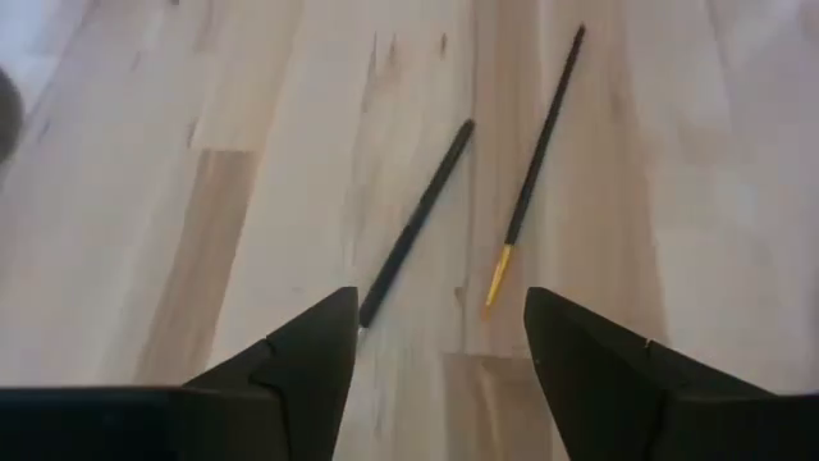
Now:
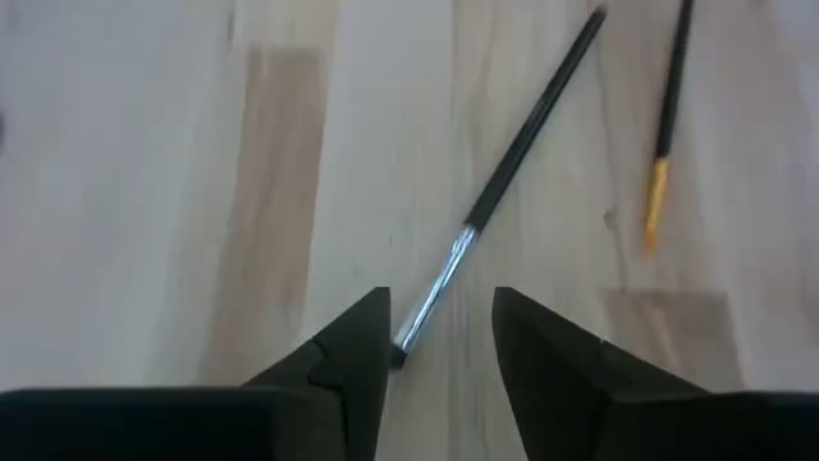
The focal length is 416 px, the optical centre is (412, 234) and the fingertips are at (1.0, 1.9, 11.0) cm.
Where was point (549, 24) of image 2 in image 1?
[437, 115]
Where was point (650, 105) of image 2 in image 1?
[508, 200]
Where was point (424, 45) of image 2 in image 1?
[333, 149]
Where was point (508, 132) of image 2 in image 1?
[388, 224]
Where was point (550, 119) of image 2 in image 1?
[426, 223]
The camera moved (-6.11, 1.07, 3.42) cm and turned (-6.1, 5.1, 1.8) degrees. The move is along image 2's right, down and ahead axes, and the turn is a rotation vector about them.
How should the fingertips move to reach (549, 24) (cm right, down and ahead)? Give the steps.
Same point in image 1: (437, 115)
Lens distortion: small
Corrected for the turn = (437, 115) rotated by (6.1, -5.1, -1.8) degrees = (396, 65)
Disparity in x = 396 − 549 = -153 px
Pixels from centre = 396 − 412 = -16 px
Depth = (focal length × move right − pixels from centre × move ahead) / disparity = (416 × (-6.11) − (-16) × 3.42) / (-153) = (-2541.76 − (-54.72)) / (-153) = -2487.04 / (-153) = 16.3 cm
Right of the camera = (x − centre x) × depth / focal length = (549 − 412) × 16.3 / 416 = 5.4 cm
Down from the camera = (y − centre y) × depth / focal length = (24 − 234) × 16.3 / 416 = -8.2 cm
Offset = (right, down, depth) − fingertips = (5.4, -8.2, 16.3) − (1.0, 1.9, 11.0) = (4.4, -10.1, 5.3) cm
Between the fingers? no
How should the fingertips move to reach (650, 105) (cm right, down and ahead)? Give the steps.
Same point in image 1: (508, 200)
Lens distortion: small
Corrected for the turn = (508, 200) rotated by (6.1, -5.1, -1.8) degrees = (469, 153)
Disparity in x = 469 − 650 = -181 px
Pixels from centre = 469 − 412 = 57 px
Depth = (focal length × move right − pixels from centre × move ahead) / disparity = (416 × (-6.11) − 57 × 3.42) / (-181) = (-2541.76 − 194.94) / (-181) = -2736.7 / (-181) = 15.1 cm
Right of the camera ≈ 8.8 cm
Down from the camera ≈ -4.7 cm
Offset = (right, down, depth) − fingertips = (8.8, -4.7, 15.1) − (1.0, 1.9, 11.0) = (7.8, -6.6, 4.1) cm
Between the fingers? no
